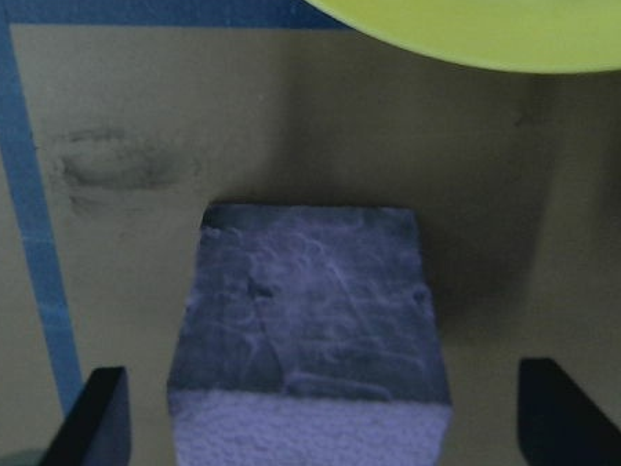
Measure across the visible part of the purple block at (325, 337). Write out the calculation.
Real size ≈ 5.8 cm
Edge pixels: (178, 337), (438, 337)
Apparent size = 438 - 178 = 260 px
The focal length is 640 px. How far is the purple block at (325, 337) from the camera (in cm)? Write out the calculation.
Depth = focal length × real size / apparent size = 640 × 5.8 / 260 = 14.3 cm
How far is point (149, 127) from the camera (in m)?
0.17
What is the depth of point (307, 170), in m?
0.18
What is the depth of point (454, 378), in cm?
21.6
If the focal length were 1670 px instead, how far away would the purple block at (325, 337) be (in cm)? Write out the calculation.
Depth = focal length × real size / apparent size = 1670 × 5.8 / 260 = 37.3 cm
